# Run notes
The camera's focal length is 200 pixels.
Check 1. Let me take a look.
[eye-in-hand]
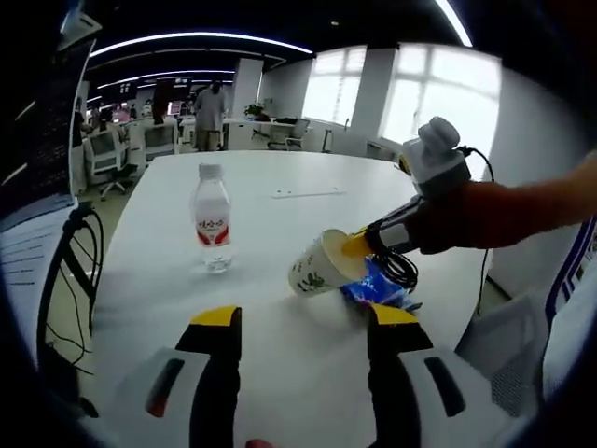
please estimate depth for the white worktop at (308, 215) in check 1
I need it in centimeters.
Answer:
~51.1 cm
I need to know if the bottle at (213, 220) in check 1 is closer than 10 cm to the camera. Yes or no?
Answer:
no
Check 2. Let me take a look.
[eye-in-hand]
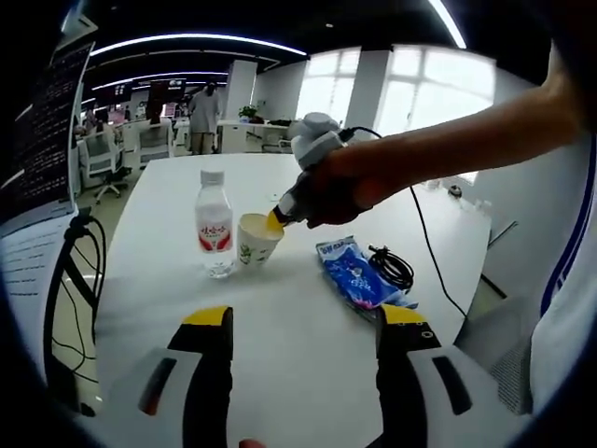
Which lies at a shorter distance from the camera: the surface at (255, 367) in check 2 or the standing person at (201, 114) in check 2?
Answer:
the surface at (255, 367) in check 2
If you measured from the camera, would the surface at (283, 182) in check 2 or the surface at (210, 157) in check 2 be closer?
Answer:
the surface at (283, 182) in check 2
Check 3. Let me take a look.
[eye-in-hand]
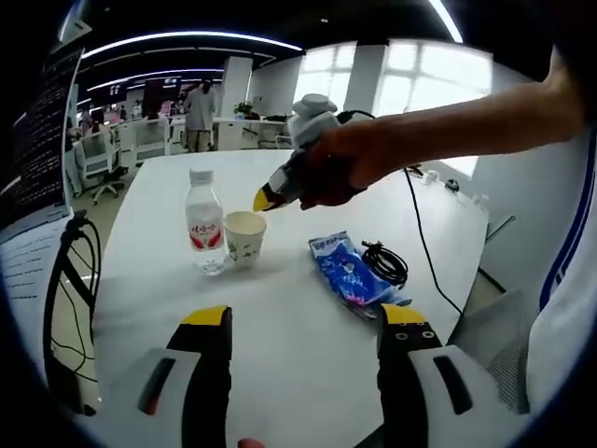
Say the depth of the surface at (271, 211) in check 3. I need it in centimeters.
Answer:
~50.9 cm
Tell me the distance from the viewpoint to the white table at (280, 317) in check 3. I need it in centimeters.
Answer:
~26.0 cm
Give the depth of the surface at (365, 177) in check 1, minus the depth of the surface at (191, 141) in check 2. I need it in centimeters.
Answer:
-138.6 cm
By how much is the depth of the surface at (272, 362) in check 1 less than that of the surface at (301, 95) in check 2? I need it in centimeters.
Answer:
397.7 cm
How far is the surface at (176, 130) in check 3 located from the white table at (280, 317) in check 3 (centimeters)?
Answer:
~317.0 cm
